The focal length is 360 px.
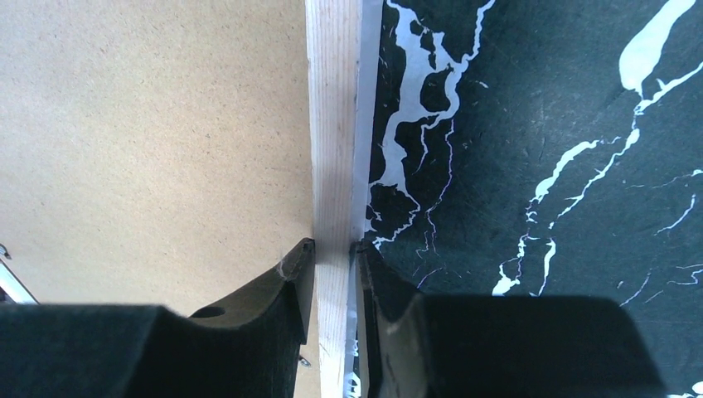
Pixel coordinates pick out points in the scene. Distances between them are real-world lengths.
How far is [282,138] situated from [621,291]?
5.45 inches

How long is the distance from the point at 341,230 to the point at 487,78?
0.074m

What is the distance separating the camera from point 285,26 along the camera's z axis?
105 millimetres

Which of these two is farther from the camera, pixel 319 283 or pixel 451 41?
pixel 319 283

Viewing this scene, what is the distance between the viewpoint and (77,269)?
0.266m

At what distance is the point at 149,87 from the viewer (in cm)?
13.6

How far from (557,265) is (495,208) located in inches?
1.37

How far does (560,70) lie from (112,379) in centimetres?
11.5

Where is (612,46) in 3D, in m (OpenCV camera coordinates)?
(0.067, -0.040, 0.091)

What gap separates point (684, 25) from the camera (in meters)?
0.084

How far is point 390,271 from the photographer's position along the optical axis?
0.103 metres

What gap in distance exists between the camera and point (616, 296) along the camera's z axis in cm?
13.6

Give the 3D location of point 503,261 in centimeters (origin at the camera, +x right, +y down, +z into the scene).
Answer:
(6.1, 2.4, 14.4)

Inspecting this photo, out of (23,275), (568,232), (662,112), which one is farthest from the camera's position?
(23,275)

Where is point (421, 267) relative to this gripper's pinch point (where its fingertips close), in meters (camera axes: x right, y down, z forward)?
(0.039, 0.011, 0.012)

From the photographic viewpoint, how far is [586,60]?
9.4cm

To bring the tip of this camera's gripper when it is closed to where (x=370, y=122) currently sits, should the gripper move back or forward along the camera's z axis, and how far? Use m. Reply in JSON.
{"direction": "back", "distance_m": 0.029}

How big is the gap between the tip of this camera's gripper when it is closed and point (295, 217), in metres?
0.020

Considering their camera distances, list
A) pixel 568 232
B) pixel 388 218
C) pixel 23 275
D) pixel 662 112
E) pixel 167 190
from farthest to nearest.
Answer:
1. pixel 23 275
2. pixel 167 190
3. pixel 388 218
4. pixel 568 232
5. pixel 662 112

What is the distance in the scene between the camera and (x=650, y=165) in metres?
0.105

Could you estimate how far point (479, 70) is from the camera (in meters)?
0.105

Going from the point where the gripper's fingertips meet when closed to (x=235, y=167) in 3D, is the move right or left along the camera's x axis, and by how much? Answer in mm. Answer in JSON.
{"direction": "left", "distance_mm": 40}

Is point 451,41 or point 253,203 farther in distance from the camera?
point 253,203

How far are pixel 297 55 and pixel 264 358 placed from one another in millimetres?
84

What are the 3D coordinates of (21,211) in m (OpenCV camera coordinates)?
(-0.225, 0.006, 0.242)

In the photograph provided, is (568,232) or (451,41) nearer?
(451,41)
